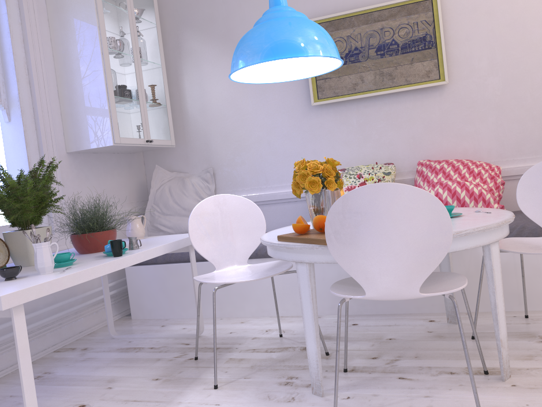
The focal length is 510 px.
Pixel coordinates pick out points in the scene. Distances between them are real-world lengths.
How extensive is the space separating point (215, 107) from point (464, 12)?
196 cm

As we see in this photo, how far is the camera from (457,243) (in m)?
1.89

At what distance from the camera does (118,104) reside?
347cm

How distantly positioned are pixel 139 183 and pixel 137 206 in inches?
8.0

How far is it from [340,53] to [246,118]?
0.88 metres

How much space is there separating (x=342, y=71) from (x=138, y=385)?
2520 millimetres

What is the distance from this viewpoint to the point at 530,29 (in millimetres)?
3374

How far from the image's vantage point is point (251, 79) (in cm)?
272

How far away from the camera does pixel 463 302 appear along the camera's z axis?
2950 mm

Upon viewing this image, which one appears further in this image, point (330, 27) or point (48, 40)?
point (330, 27)

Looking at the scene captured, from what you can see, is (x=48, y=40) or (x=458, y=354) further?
(x=48, y=40)

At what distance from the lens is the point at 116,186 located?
4006 mm

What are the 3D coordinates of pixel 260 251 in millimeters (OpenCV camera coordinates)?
(-71, 312, 3299)

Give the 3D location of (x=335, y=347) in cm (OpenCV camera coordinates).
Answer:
(33, 74, 262)

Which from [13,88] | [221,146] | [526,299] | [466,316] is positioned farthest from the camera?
[221,146]

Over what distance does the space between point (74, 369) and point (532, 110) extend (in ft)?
10.7

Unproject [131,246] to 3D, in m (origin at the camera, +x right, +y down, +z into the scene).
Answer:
(-0.71, 0.22, 2.60)

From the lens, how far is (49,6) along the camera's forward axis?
3450 mm

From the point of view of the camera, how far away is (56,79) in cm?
348

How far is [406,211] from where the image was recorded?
5.61ft

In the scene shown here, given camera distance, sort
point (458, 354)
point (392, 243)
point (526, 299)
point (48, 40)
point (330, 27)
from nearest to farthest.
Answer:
point (392, 243) → point (458, 354) → point (526, 299) → point (48, 40) → point (330, 27)

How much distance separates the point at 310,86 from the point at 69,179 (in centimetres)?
184
